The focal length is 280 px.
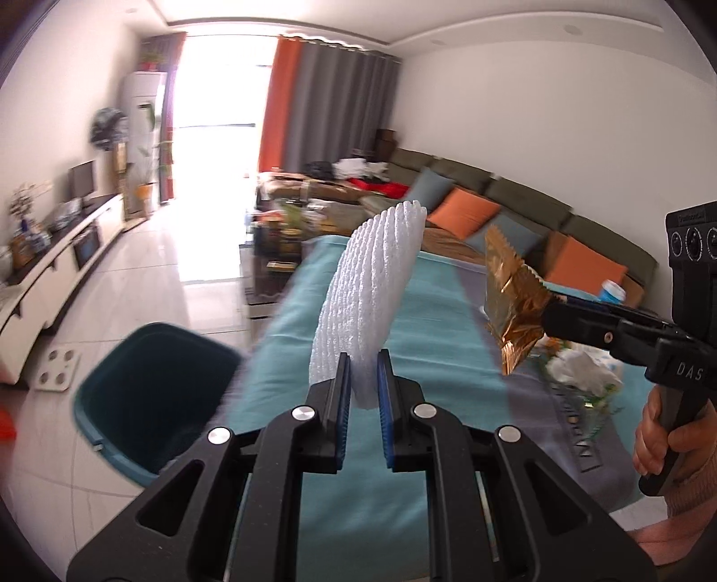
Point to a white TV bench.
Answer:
(58, 264)

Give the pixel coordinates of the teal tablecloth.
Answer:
(439, 323)

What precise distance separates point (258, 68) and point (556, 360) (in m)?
3.912

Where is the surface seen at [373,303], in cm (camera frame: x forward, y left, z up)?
(12.0, -0.5, -0.7)

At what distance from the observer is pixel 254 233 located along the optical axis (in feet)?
3.821

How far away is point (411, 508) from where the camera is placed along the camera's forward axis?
0.135m

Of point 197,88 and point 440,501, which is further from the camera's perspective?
point 197,88

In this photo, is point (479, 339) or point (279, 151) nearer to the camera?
point (479, 339)

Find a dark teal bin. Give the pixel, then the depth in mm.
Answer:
(153, 399), 252 mm

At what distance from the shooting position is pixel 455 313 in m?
0.348

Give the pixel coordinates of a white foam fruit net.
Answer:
[372, 287]

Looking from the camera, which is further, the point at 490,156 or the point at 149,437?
the point at 490,156

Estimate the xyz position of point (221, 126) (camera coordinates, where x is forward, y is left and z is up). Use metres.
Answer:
(2.729, 1.802, 2.050)

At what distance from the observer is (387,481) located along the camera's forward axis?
148 millimetres

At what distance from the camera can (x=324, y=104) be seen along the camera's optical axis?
2.967 metres

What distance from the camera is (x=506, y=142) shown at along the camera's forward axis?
6.107 ft

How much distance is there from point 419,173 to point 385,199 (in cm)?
55.3

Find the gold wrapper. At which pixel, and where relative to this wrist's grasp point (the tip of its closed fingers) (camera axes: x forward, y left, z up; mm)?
(511, 296), offset (19, -91, 29)

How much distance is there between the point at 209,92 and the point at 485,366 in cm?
388.7

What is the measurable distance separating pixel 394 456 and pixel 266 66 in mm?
3924

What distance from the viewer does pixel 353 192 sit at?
237.5 centimetres

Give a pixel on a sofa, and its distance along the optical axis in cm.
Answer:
(538,211), 154.2 cm

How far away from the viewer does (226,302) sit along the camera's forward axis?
141.5cm
